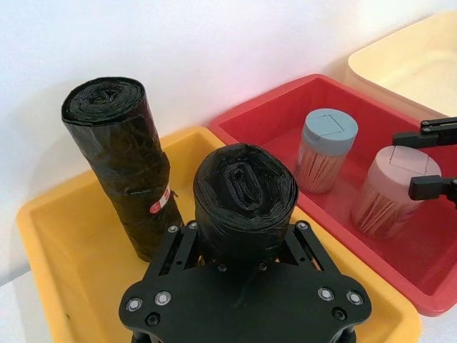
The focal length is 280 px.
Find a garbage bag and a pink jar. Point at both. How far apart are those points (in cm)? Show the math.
Garbage bag: pixel (247, 189), depth ≈ 11.3 cm
Pink jar: pixel (396, 189), depth ≈ 22.9 cm
Offset in the image plane ≈ 13.1 cm
Depth offset = 22.9 - 11.3 = 11.6 cm
Distance = √(offset in the image plane² + depth offset²) = √(13.1² + 11.6²) = 17.5 cm
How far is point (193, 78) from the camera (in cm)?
26.9
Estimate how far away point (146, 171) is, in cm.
18.0
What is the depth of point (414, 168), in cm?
23.2
